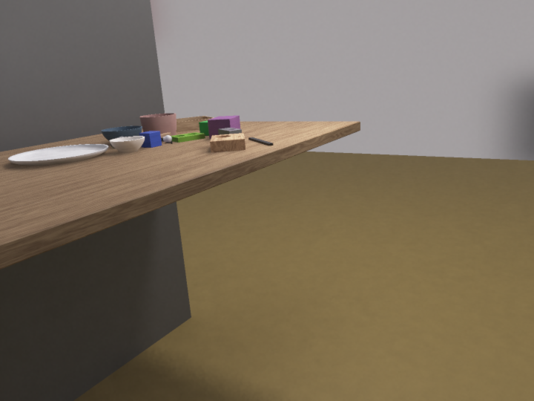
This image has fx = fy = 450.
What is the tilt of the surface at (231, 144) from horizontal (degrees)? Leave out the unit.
89
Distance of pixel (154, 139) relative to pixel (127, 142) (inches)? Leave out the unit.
3.8
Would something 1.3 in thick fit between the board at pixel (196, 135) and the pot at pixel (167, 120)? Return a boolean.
true
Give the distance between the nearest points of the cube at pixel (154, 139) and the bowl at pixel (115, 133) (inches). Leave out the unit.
3.2
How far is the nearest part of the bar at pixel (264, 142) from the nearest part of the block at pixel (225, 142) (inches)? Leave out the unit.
1.2
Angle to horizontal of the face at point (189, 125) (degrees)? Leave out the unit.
90
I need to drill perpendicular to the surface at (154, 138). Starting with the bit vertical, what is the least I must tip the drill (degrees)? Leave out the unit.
90
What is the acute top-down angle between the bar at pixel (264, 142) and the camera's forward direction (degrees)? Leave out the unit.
22
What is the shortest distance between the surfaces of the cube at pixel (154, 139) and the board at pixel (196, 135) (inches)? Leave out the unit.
2.0
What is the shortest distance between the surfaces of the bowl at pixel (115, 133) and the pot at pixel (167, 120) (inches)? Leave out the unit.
0.3
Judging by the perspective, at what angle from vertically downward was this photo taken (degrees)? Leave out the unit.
74
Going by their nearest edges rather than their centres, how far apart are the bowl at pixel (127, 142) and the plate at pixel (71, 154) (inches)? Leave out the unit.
0.4
